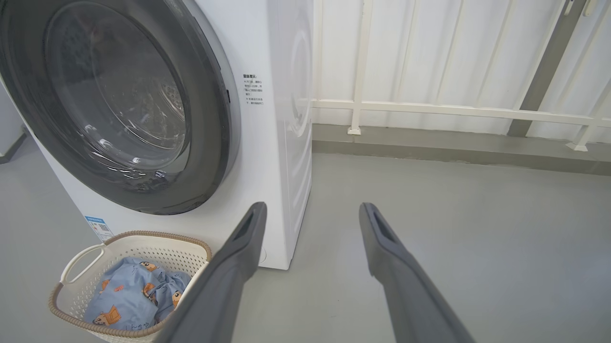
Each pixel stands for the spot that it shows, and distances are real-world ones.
Input: How much is the distance from the spot at pixel 492,311 to the spot at pixel 72,287?
Output: My estimate is 36.0 in.
Input: How far from the camera would you say the spot at pixel 195,261 is?
Output: About 22.9 in from the camera.
Input: how far past the spot at pixel 72,287 is the spot at pixel 39,259, depth-wise
Output: My estimate is 7.7 in.
Input: Using depth, how far is the spot at pixel 541,299 from the spot at pixel 372,288?
Output: roughly 15.9 in
Input: What's the as-the-crow-flies distance from the spot at pixel 176,129 to the spot at pixel 195,261?
Output: Roughly 12.7 in.
Input: Which has more distance from the camera: the spot at pixel 176,129 or the spot at pixel 372,288?
Output: It would be the spot at pixel 372,288.
Input: Give me the range from the camera to the spot at pixel 541,299.
Output: That's 21.2 in.
Input: Range to the spot at pixel 492,311?
Output: Close to 20.6 in.
